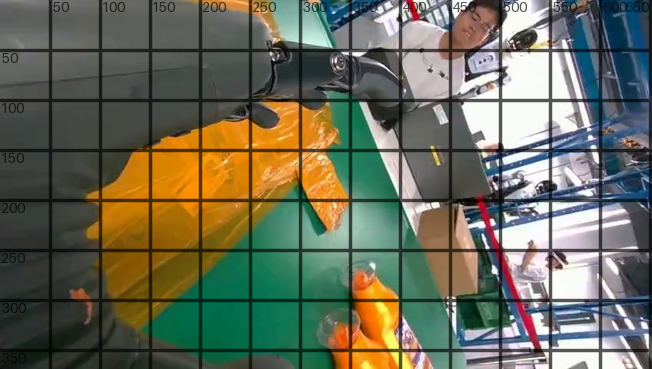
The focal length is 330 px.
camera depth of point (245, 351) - 33 centimeters
